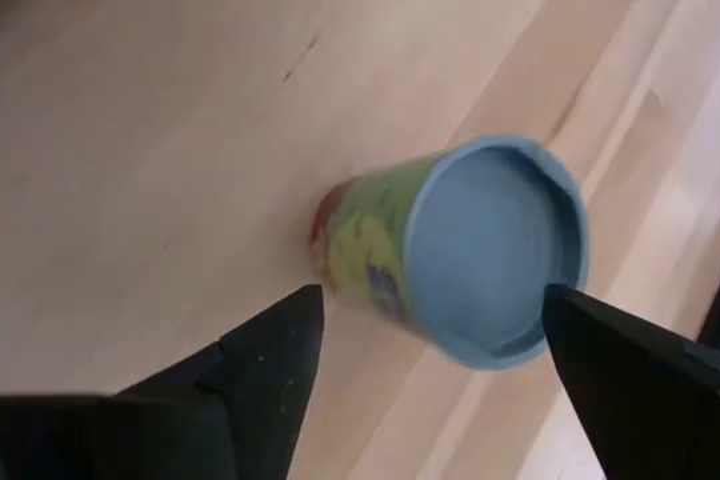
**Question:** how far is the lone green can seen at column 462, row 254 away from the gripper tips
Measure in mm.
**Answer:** It's 20 mm.

